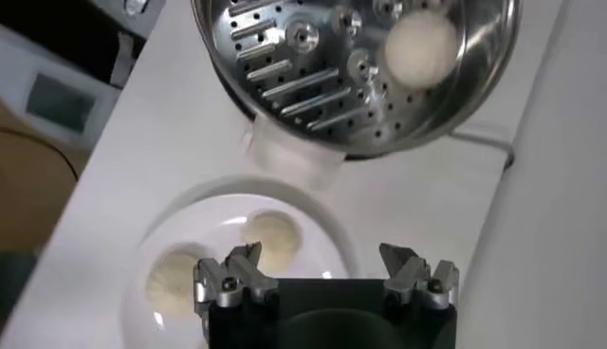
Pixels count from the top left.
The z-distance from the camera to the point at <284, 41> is 0.323 m.
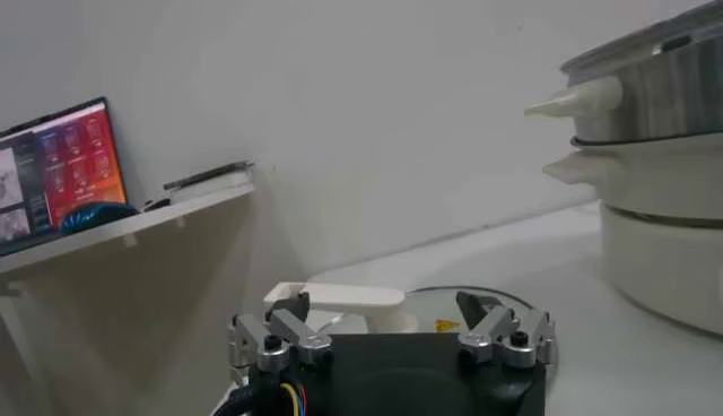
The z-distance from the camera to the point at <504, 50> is 0.622 m.
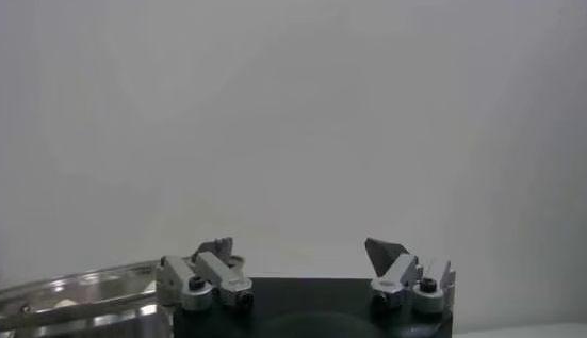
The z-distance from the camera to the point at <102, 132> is 0.823 m.
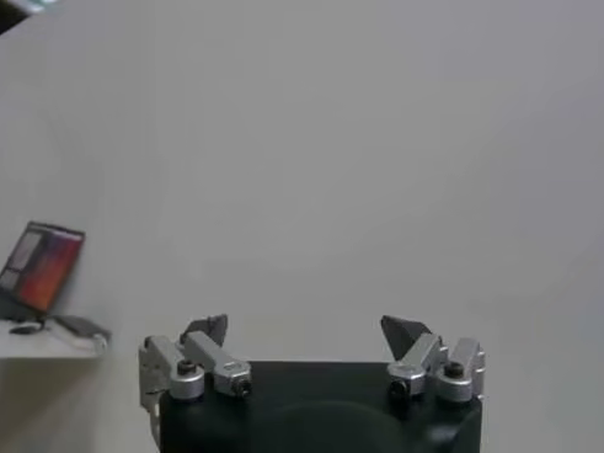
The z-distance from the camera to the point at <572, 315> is 0.443 m.
